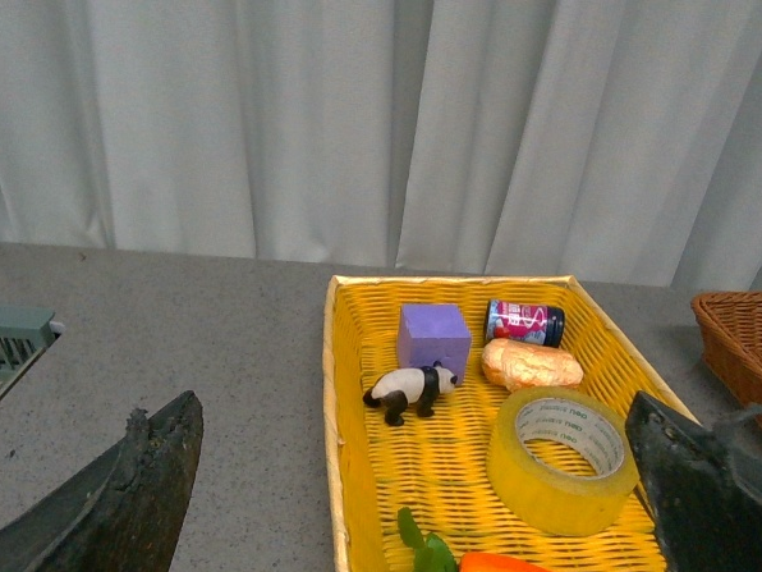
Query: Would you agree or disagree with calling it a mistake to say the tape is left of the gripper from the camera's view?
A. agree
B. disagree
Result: A
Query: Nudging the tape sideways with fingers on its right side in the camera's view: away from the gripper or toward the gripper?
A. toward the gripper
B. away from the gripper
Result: A
